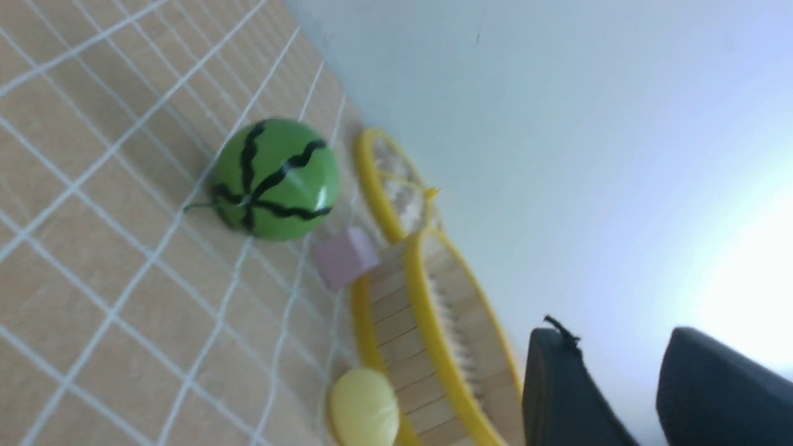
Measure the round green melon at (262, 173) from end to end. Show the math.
True size ≈ 7.3 cm
Opposite edges: (218, 158), (336, 199)
Size in pixels = √((336 - 218)² + (199 - 158)²) = 125 px
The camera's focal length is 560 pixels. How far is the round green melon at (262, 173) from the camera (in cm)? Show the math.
Depth = focal length · true size / size in pixels = 560 · 7.3 / 125 = 32.7 cm
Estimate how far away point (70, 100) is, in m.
0.274
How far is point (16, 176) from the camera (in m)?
0.225
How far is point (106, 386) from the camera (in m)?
0.219
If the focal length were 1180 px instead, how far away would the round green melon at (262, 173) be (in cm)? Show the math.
Depth = focal length · true size / size in pixels = 1180 · 7.3 / 125 = 68.9 cm
